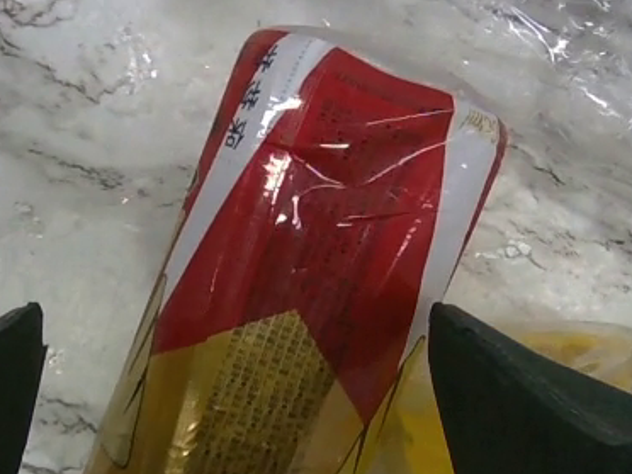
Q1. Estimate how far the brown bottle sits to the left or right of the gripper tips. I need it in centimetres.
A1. right 1.6 cm

